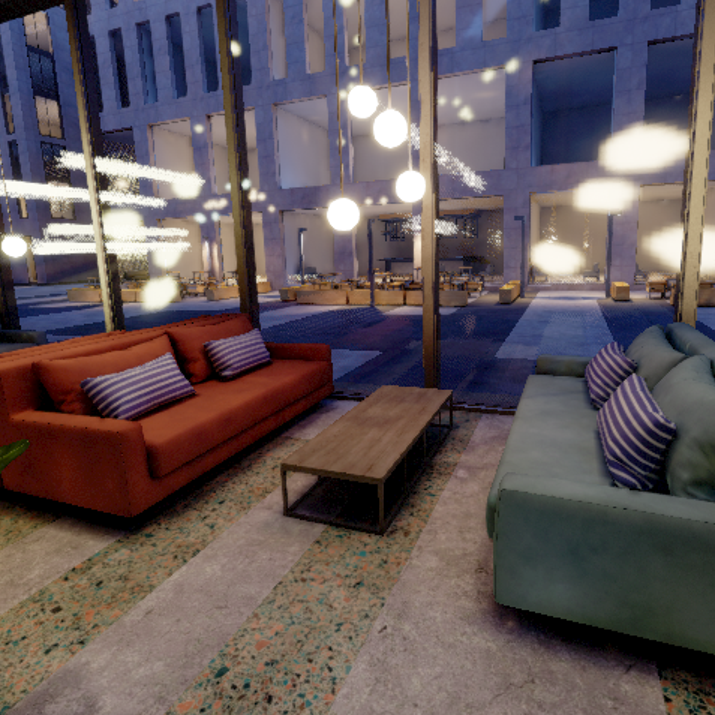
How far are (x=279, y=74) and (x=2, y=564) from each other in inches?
1010

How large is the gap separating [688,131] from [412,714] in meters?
3.94

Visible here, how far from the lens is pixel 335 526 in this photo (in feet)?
8.67

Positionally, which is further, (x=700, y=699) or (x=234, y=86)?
(x=234, y=86)

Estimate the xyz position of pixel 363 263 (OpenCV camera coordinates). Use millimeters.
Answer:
(465, -6256, 31130)

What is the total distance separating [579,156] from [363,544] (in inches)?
1096

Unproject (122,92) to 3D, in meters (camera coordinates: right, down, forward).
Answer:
(-14.58, -16.59, 29.79)

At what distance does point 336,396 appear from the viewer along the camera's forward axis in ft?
15.9

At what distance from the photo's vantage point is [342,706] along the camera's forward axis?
5.34ft

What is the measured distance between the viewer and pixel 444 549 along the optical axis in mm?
2393

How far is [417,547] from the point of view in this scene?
242 cm

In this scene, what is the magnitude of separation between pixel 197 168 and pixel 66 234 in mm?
19174

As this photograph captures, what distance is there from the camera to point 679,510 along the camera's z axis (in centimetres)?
156

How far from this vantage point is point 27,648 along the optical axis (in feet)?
6.44

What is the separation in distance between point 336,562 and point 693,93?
3.86m

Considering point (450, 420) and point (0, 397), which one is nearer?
point (0, 397)

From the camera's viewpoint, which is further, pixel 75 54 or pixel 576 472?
pixel 75 54

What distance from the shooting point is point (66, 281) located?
38492 millimetres

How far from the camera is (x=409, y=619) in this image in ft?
6.45

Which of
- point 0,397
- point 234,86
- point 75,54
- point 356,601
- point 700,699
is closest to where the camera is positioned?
point 700,699

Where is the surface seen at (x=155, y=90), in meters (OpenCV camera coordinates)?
(-11.12, -14.81, 26.35)

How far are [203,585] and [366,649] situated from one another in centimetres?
84

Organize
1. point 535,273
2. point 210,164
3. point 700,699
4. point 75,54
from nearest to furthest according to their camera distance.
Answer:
point 700,699, point 75,54, point 535,273, point 210,164
